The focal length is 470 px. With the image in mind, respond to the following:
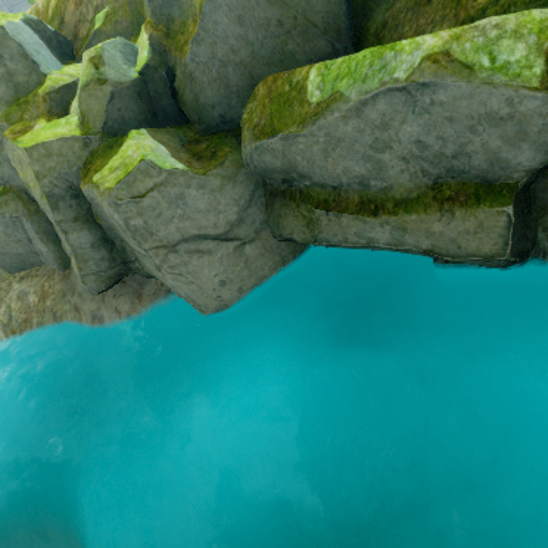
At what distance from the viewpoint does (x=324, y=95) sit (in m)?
8.78

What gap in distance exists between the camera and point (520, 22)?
6808mm

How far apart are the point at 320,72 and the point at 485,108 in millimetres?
3251

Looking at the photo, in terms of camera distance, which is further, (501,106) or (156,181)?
(156,181)

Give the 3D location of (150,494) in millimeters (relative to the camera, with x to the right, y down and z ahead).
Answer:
(-2896, 5167, 11391)

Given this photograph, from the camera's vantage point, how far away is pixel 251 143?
10.2 meters

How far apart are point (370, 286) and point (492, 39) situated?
6421 mm

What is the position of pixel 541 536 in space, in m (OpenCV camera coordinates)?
(4.68, 4.58, 8.45)

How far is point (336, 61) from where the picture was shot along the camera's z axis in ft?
28.4

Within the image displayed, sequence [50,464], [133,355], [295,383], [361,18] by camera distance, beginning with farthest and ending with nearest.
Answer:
1. [50,464]
2. [133,355]
3. [361,18]
4. [295,383]

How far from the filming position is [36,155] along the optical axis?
37.4 feet

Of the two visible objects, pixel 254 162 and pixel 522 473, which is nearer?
pixel 522 473

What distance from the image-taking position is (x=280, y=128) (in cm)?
945

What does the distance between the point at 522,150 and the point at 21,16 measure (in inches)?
570

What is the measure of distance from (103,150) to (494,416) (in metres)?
10.3

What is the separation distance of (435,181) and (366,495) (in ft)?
22.5

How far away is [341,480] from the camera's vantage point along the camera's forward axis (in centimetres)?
1065

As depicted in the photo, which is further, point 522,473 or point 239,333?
point 239,333

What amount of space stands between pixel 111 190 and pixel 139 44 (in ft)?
15.5

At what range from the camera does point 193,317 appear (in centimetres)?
1280

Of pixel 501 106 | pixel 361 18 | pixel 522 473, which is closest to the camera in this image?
pixel 501 106

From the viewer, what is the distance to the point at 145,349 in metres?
13.0

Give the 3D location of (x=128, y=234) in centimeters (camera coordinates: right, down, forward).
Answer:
(-325, -89, 1057)
